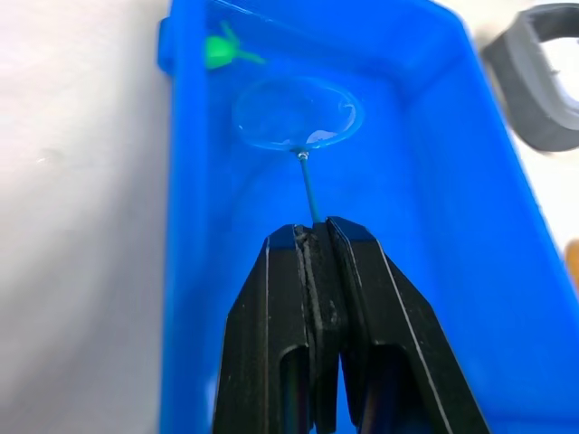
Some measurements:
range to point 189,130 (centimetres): 12.8
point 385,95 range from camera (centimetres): 27.3
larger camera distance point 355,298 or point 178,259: point 178,259
